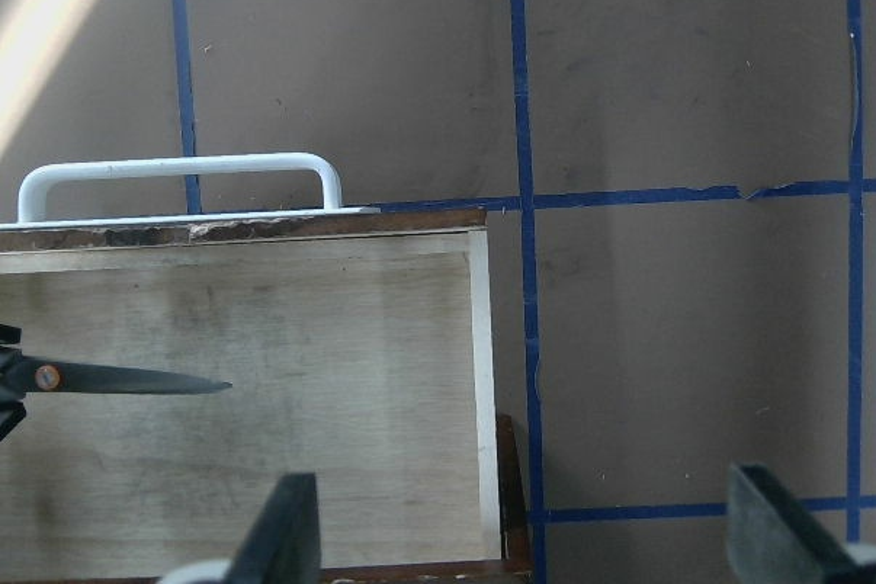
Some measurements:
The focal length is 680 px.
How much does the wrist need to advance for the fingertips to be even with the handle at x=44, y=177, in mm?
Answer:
191 mm
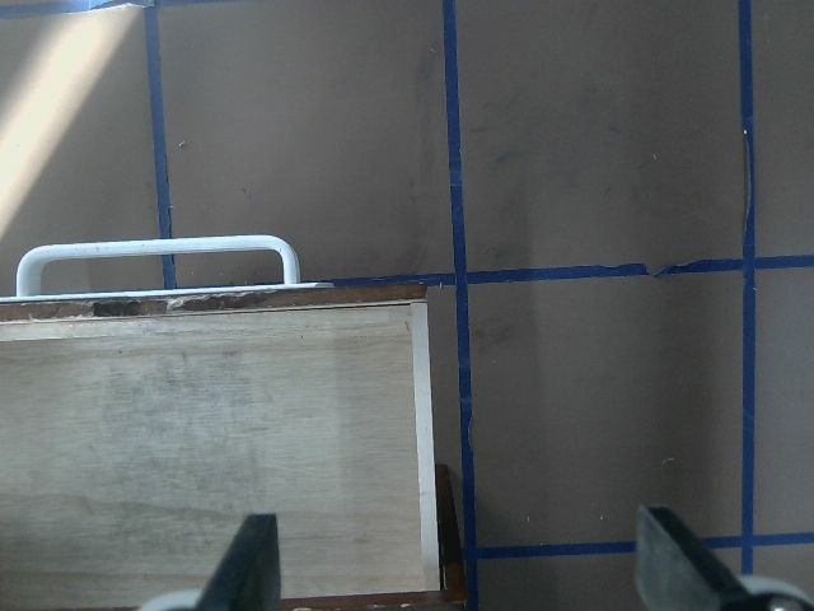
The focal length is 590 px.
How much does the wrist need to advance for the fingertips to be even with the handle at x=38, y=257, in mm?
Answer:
192 mm
